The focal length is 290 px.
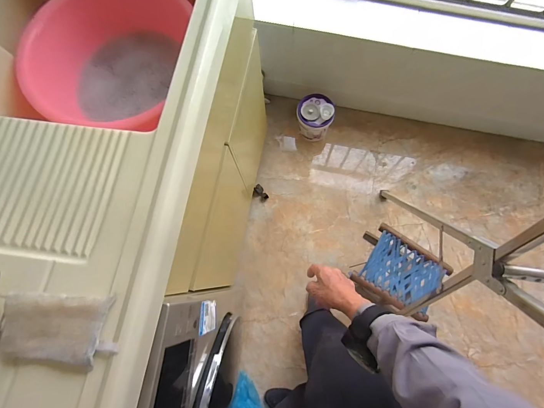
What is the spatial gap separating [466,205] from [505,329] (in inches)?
20.86

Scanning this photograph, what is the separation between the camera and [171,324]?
1.507 feet

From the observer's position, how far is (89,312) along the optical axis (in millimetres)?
381

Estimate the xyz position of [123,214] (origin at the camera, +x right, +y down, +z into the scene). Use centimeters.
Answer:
(-21.4, 1.5, 43.4)

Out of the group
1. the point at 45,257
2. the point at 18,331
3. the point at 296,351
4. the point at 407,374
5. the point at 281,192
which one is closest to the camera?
the point at 407,374

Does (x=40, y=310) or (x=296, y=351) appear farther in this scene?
(x=296, y=351)

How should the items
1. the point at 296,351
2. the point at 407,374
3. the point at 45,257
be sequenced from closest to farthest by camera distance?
the point at 407,374 < the point at 45,257 < the point at 296,351

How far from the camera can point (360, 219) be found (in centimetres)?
127.3

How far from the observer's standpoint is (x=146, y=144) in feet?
1.499

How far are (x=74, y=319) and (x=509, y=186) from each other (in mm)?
1606

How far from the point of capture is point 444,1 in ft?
2.942

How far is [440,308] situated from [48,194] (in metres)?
1.338

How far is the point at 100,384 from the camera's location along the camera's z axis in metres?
0.370

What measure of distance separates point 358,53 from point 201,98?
3.182 feet

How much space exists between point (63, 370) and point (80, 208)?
0.217 metres

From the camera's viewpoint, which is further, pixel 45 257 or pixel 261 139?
pixel 261 139

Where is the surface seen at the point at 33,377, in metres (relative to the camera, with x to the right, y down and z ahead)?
(-0.298, 0.218, 0.378)

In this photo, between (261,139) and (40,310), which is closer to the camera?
(40,310)

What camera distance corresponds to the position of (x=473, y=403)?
10.20 inches

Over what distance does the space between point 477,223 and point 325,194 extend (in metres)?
0.682

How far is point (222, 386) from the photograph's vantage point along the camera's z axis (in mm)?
783

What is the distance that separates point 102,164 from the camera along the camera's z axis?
18.26 inches

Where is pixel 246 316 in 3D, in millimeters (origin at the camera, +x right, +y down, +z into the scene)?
(-101, 465, 1194)
